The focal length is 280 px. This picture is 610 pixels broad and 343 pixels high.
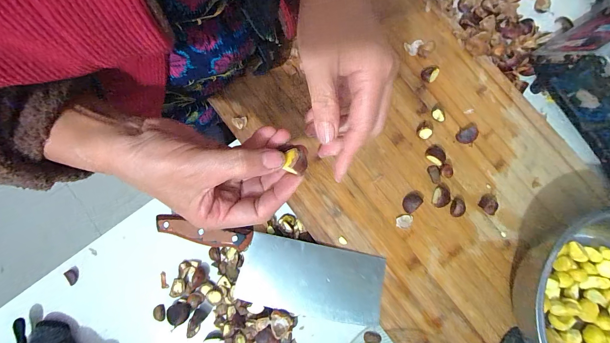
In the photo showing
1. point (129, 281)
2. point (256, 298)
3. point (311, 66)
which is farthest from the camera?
point (129, 281)

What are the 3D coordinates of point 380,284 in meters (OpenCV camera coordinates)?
(0.098, 0.149, 0.369)

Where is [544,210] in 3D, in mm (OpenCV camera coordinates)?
(338, 55, 399)

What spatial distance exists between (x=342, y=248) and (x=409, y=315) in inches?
4.74

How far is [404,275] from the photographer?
373 mm

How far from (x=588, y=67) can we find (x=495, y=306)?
1.088 ft

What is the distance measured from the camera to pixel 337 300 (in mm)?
362

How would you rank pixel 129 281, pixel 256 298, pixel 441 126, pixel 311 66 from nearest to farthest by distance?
pixel 311 66 < pixel 256 298 < pixel 441 126 < pixel 129 281

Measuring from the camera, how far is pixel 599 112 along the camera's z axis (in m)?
0.379

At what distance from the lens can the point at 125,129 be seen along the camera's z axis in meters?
0.197

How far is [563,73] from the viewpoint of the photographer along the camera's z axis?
39.0cm

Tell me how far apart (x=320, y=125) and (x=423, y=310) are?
0.306 metres

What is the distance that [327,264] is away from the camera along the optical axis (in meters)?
0.370

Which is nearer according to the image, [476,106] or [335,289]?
[335,289]

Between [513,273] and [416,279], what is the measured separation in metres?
0.132

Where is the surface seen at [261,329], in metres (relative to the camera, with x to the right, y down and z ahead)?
(-0.057, 0.205, 0.363)

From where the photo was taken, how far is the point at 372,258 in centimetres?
37.5

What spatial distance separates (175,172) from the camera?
7.18 inches

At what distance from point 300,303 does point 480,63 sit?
1.430ft

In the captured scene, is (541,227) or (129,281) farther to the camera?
(129,281)

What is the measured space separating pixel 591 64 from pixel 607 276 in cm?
27.8

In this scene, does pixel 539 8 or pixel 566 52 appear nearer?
pixel 566 52

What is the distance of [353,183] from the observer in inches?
15.21
